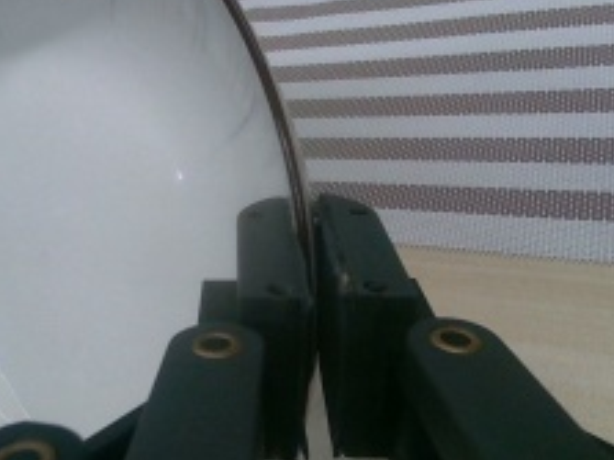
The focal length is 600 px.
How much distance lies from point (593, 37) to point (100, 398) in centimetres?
22.1

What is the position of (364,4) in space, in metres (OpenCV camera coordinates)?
(0.028, -0.113, 0.298)

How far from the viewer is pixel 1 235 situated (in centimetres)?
17.8

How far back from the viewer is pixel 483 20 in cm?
26.5

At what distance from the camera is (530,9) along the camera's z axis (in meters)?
0.259

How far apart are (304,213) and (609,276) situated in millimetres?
130

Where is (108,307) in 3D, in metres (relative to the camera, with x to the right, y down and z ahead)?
(-0.056, 0.022, 0.166)

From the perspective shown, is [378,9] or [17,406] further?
[378,9]

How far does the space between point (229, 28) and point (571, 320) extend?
133mm

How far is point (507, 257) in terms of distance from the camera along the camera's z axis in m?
0.204

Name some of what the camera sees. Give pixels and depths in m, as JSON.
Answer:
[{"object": "plate", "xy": [50, 188], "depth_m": 0.170}]

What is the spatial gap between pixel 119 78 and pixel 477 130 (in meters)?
0.139

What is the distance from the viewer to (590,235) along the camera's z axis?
0.199m

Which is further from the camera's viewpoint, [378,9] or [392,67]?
[378,9]

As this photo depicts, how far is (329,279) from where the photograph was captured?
85 mm

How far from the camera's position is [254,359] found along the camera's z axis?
6.7 centimetres

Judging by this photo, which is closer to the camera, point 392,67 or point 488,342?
point 488,342

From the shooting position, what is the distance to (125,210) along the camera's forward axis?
6.39 inches
